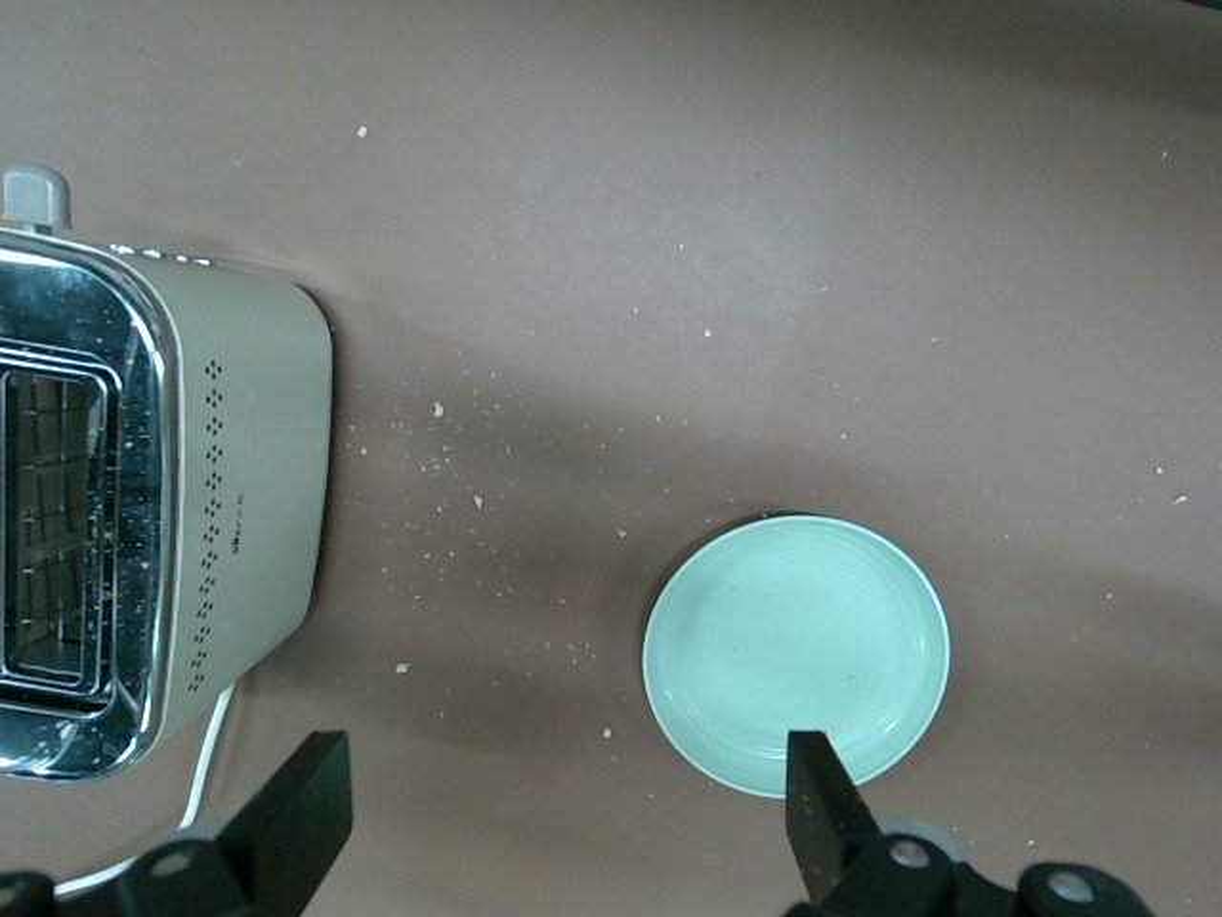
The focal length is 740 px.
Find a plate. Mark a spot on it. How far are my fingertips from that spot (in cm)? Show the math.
Where the fingertips would meet: pixel (570, 746), depth ~ 16.4 cm
Plate: pixel (799, 621), depth ~ 49.8 cm
Forward = object depth - fingertip depth = 49.8 - 16.4 = 33.4 cm
Right of the fingertips ~ 13.3 cm
Down from the fingertips ~ 4.2 cm
Distance = sqrt(forward**2 + right**2 + down**2) = sqrt(33.4**2 + 13.3**2 + 4.2**2) = 36.2 cm
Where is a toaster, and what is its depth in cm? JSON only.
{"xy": [167, 377], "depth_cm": 30.8}
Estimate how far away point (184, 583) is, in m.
0.339
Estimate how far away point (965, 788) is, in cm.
52.1
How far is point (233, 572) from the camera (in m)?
0.384
